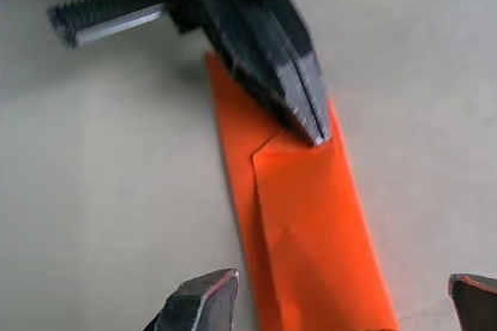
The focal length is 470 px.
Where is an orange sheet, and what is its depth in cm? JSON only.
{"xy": [322, 301], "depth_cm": 14.9}
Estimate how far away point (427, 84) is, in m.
0.197
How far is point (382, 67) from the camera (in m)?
0.203
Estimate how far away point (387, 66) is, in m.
0.203
